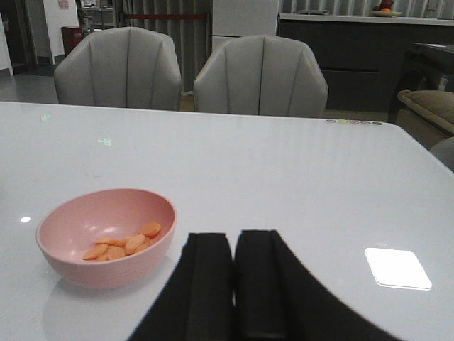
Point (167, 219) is 41 millimetres above the table.
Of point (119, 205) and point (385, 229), point (385, 229) is lower.
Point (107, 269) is 54 millimetres above the table.
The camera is 261 millimetres above the table.
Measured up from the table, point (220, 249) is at 198 millimetres.
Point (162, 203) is 53 millimetres above the table.
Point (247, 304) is 201 millimetres above the table.
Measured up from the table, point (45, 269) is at 0 millimetres.
